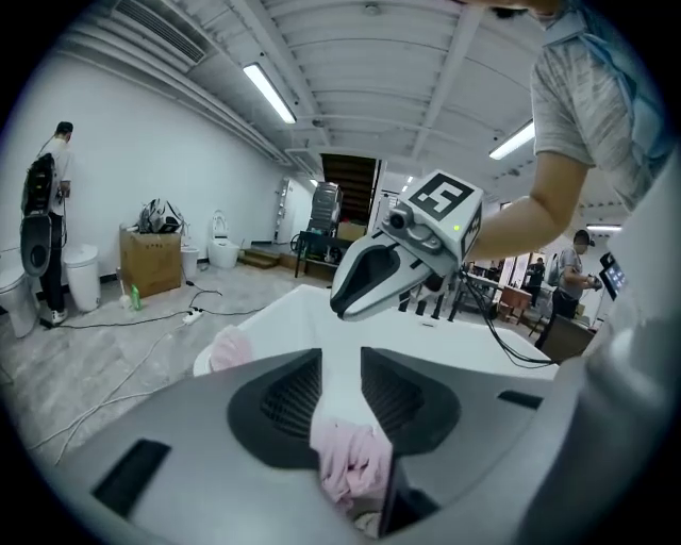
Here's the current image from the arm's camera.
What's the z-distance of the spot at column 326, row 301 from the camera? Round it. Spell it out.
Eighty-six centimetres.

What's the z-distance of the spot at column 327, row 145 from the camera? Round it. Spell it out.
Two hundred seventy-nine centimetres.

Estimate the real-world distance between the spot at column 300, row 262 and the spot at column 327, row 145. Round it. Spell it out.
Two hundred fifty-one centimetres.

what depth is the spot at column 211, row 215 at
Round it. Spell it out.
Two hundred thirty-eight centimetres.

Which of these is closer to the viewer: the spot at column 442, row 251 or the spot at column 300, row 262?
The spot at column 442, row 251.

